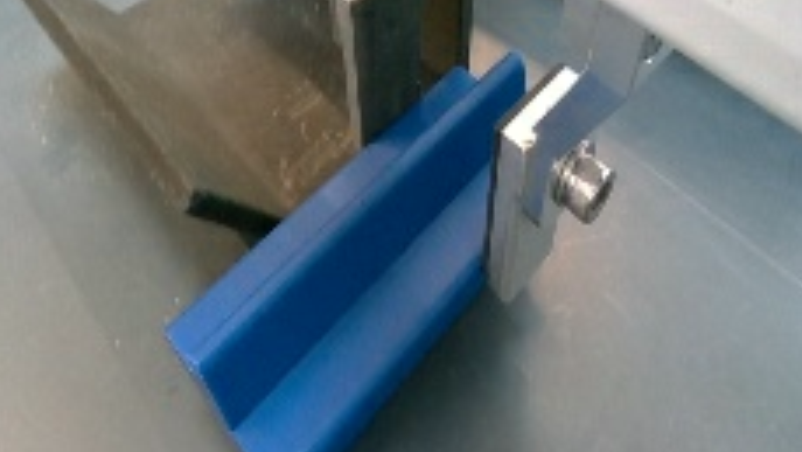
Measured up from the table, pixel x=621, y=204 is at 0 mm.
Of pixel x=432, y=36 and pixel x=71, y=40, pixel x=432, y=36 is lower.
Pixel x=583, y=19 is 73 mm above the table.
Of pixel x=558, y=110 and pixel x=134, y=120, pixel x=558, y=110 is higher.
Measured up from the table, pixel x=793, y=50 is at 96 mm.
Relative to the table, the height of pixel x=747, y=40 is 95 mm.
